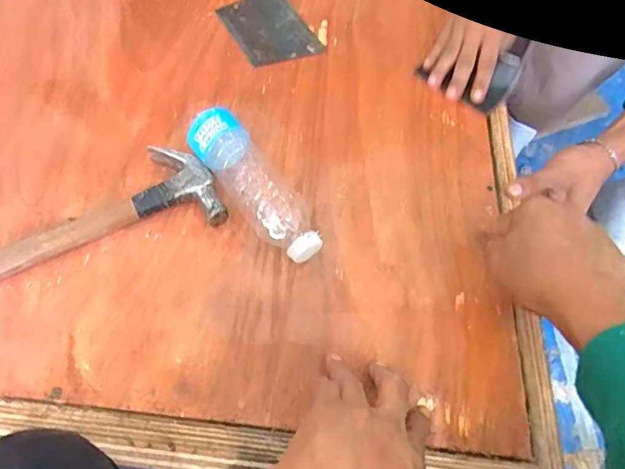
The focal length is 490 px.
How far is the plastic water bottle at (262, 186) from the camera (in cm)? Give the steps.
Opposite edges: (198, 114), (312, 257)
True size ≈ 18.0 cm
Size in the image = sqrt((312 - 198)^2 + (257 - 114)^2) = 183 px
Distance from the camera = focal length * true size / size in the image = 490 * 18.0 / 183 = 48.2 cm
